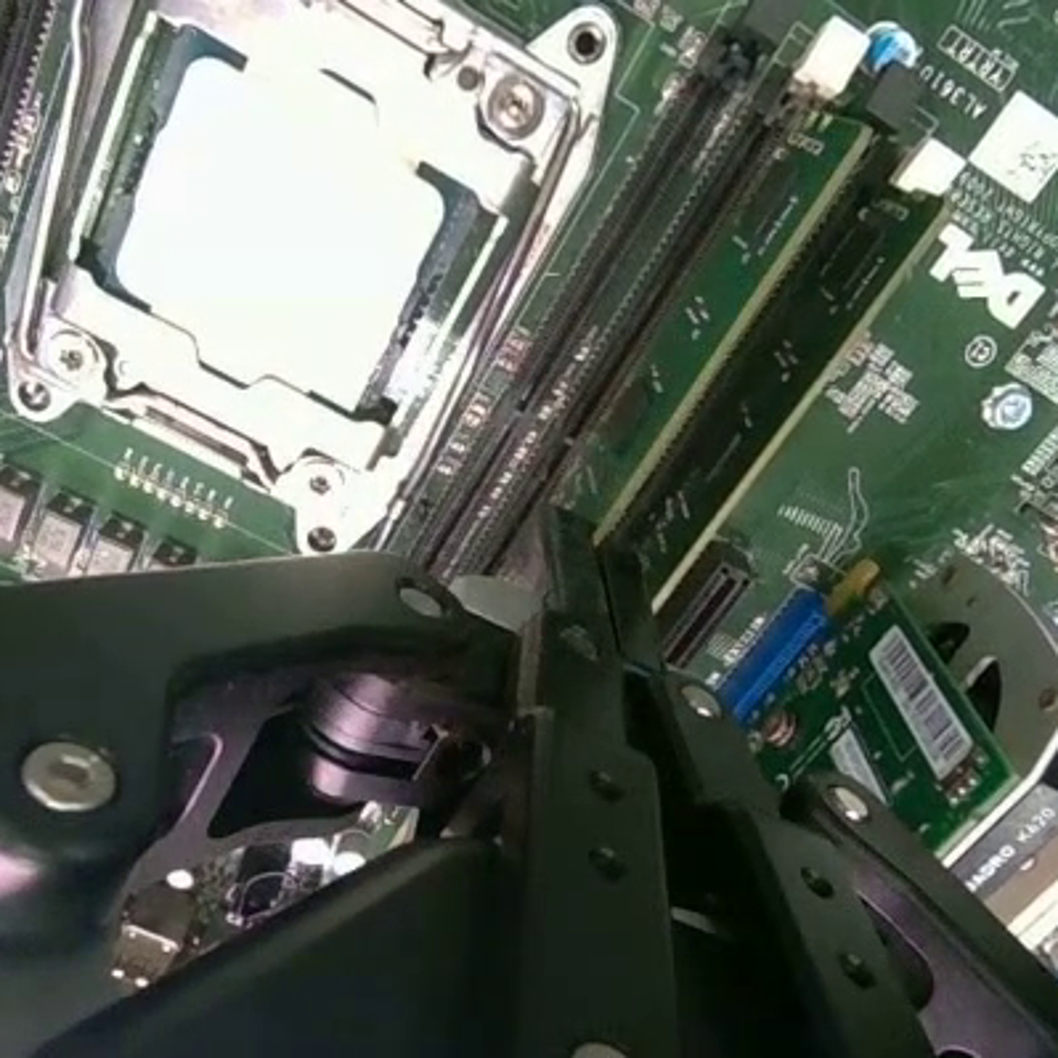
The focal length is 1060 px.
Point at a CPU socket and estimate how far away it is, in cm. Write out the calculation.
Location: (306, 218)
Edge pixels: (43, 178), (520, 295)
Apparent size = √((520 − 43)² + (295 − 178)²) = 491 px
True size ≈ 7.8 cm
Distance = focal length × true size ÷ apparent size = 1060 × 7.8 ÷ 491 = 16.8 cm
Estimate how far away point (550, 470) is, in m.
0.189
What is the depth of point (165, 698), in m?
0.085
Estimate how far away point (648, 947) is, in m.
0.080
